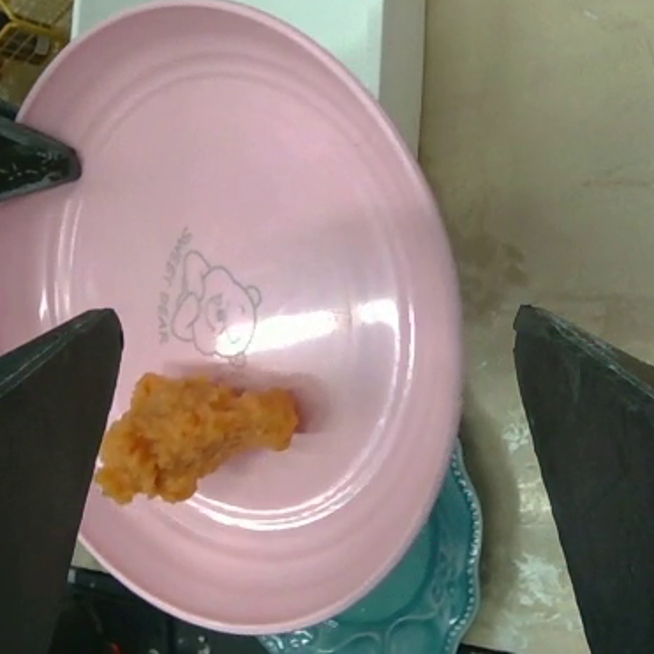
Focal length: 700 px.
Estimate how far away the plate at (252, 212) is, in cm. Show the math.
Real size ≈ 18.9 cm
Edge pixels: (96, 29), (362, 593)
Size in the image = sqrt((362 - 96)^2 + (593 - 29)^2) = 624 px
Distance from the camera = focal length * real size / size in the image = 700 * 18.9 / 624 = 21.2 cm
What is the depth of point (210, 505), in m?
0.236
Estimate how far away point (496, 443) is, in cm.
37.4
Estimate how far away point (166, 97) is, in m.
0.238
